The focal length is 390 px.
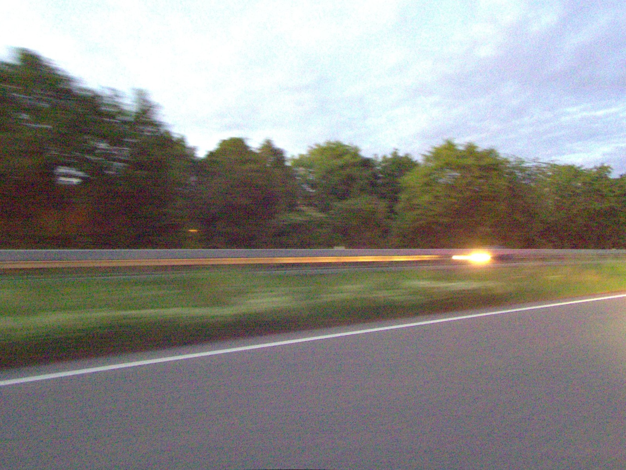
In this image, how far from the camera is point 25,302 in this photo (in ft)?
18.0

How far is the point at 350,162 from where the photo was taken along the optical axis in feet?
135

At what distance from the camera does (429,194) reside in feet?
121

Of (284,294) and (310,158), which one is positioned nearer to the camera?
(284,294)

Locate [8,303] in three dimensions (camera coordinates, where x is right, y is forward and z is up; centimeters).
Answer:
(-410, 499, -89)

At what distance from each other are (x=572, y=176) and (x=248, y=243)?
3760cm

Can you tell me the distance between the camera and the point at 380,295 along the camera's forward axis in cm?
724

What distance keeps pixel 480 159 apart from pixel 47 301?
31606 mm

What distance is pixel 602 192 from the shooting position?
41604mm

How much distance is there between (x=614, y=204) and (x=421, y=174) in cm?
2426

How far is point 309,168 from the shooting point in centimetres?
4626

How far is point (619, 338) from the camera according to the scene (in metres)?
6.19

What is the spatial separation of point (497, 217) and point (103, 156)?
3201 centimetres

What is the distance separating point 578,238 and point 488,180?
2091 cm

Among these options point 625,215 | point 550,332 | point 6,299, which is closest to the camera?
point 6,299

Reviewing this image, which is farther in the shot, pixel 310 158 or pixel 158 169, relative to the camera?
pixel 310 158

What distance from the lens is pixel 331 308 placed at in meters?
6.55

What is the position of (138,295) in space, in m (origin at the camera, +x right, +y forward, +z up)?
(-2.89, 6.22, -0.97)

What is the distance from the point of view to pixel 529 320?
7273 mm

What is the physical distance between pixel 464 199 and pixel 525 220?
9.73 m

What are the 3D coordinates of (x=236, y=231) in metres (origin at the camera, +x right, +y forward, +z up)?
(-4.50, 22.33, 0.20)

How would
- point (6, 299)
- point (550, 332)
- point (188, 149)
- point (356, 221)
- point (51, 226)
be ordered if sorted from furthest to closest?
point (188, 149) → point (356, 221) → point (51, 226) → point (550, 332) → point (6, 299)

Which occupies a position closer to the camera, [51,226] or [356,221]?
[51,226]
